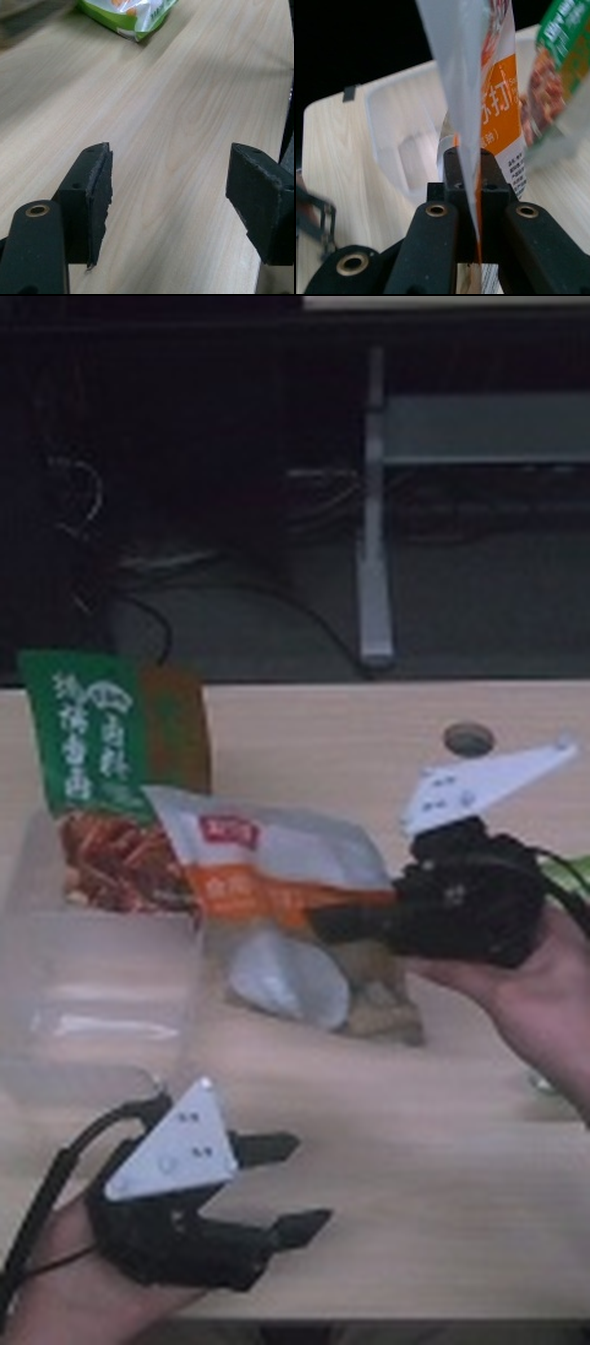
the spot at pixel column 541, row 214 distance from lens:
69 millimeters
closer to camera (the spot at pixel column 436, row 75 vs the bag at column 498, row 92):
The bag at column 498, row 92
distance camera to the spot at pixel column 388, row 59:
947 millimeters
